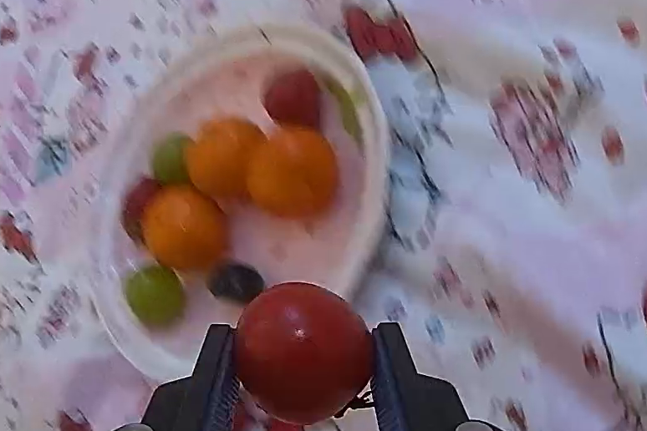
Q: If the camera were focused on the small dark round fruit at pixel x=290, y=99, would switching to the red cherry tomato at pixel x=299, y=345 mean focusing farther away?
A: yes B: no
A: B
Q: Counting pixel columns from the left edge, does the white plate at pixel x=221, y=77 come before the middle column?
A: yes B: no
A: A
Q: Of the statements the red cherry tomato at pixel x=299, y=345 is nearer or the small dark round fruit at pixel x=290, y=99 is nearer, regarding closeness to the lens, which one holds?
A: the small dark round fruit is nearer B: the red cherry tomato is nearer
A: B
